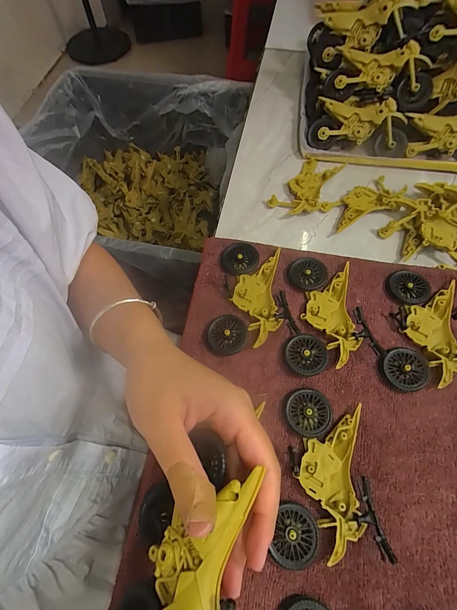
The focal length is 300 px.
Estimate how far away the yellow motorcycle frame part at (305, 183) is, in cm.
35.0
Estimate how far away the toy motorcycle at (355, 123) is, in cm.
37.3
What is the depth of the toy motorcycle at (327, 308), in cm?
27.8
